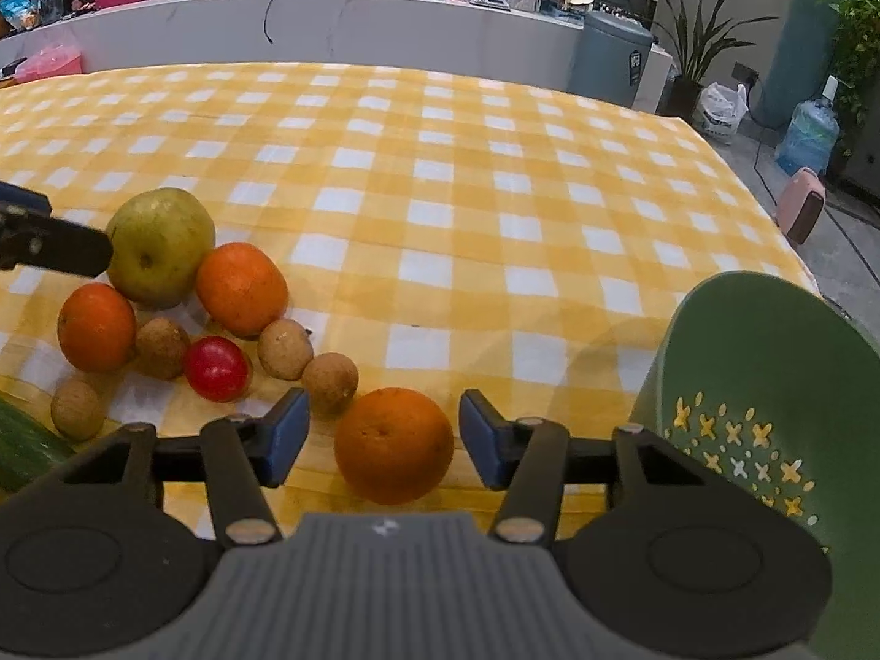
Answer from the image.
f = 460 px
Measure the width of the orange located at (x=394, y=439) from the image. Approximately 44 millimeters.
